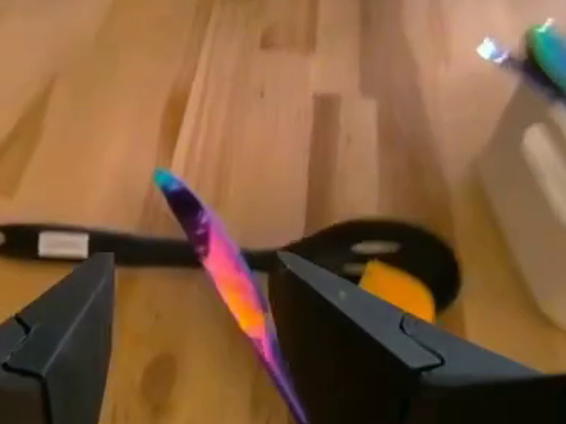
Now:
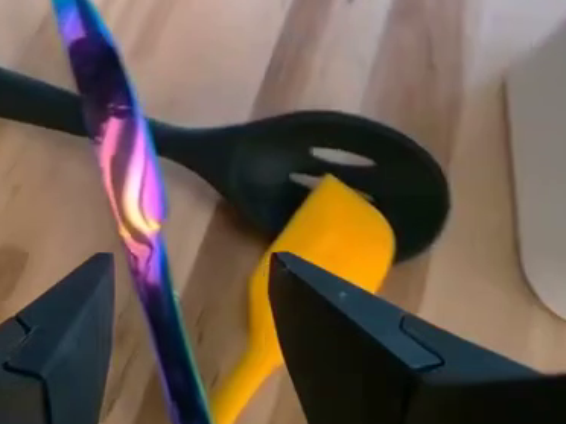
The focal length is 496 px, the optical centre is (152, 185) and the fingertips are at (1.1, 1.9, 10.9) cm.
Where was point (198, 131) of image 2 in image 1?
[271, 249]
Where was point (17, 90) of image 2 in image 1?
[148, 245]
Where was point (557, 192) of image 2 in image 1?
[534, 243]
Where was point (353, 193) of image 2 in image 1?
[392, 269]
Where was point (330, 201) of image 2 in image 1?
[378, 278]
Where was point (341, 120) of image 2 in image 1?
[367, 222]
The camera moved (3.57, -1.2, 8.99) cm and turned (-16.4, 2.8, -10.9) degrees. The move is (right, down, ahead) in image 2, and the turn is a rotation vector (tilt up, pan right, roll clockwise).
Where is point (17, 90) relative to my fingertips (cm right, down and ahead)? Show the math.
Match in image 1: (148, 245)
Lens distortion: small
Corrected for the turn = (148, 245) rotated by (16.4, -2.8, 10.9) degrees = (126, 99)
Parallax in x = 126 - 17 = 109 px
Pixels from centre = 126 - 152 = -26 px
Depth = (focal length * move right - pixels from centre * move ahead) / parallax = (496 * 3.57 - (-26) * 8.99) / 109 = (1770.72 - (-233.74)) / 109 = 2004.46 / 109 = 18.4 cm
Right of the camera = (x - centre x) * depth / focal length = (17 - 152) * 18.4 / 496 = -5.0 cm
Down from the camera = (y - centre y) * depth / focal length = (90 - 185) * 18.4 / 496 = -3.5 cm
Offset = (right, down, depth) - fingertips = (-5.0, -3.5, 18.4) - (1.1, 1.9, 10.9) = (-6.1, -5.4, 7.5) cm
Between the fingers? no
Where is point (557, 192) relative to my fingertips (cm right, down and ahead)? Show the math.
Match in image 1: (534, 243)
Lens distortion: small
Corrected for the turn = (534, 243) rotated by (16.4, -2.8, 10.9) degrees = (489, 168)
Parallax in x = 489 - 557 = -68 px
Pixels from centre = 489 - 152 = 337 px
Depth = (focal length * move right - pixels from centre * move ahead) / parallax = (496 * 3.57 - 337 * 8.99) / (-68) = (1770.72 - 3029.63) / (-68) = -1258.91 / (-68) = 18.5 cm
Right of the camera: about 15.3 cm
Down from the camera: about 0.2 cm
Offset = (right, down, depth) - fingertips = (15.3, 0.2, 18.5) - (1.1, 1.9, 10.9) = (14.2, -1.7, 7.6) cm
Between the fingers? no
